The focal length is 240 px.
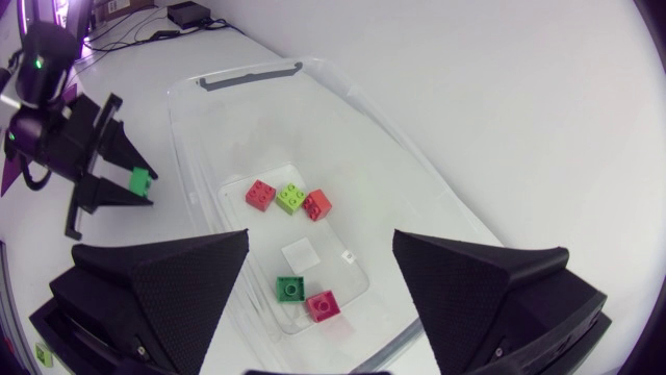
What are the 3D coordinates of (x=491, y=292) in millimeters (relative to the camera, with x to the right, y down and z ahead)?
(41, 28, 41)

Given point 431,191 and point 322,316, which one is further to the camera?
point 322,316

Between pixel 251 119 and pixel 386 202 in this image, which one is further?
pixel 251 119

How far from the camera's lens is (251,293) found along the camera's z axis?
254mm

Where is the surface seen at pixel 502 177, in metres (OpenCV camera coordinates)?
(0.340, 0.004, 0.358)

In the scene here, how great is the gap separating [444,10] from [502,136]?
9.32 inches

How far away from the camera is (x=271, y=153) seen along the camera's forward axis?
1.111ft

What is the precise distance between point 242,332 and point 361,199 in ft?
0.65

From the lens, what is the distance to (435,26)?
30.8cm

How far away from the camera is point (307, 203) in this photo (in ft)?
1.07

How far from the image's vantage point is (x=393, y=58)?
400 millimetres

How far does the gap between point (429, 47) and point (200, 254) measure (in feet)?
1.42

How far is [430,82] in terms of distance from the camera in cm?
37.8

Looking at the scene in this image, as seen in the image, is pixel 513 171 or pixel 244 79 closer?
pixel 244 79

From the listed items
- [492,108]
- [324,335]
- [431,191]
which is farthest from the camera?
[492,108]

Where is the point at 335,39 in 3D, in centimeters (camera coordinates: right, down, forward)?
(2.6, -30.0, 45.9)

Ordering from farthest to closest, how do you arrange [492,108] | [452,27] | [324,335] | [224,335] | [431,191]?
1. [492,108]
2. [452,27]
3. [324,335]
4. [224,335]
5. [431,191]

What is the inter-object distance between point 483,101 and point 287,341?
46.1 centimetres

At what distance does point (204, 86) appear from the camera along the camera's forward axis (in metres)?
0.21

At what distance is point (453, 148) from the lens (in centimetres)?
41.1

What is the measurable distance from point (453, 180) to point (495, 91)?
0.689ft

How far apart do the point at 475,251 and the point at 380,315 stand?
276mm

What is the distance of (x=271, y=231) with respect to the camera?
30.9 centimetres
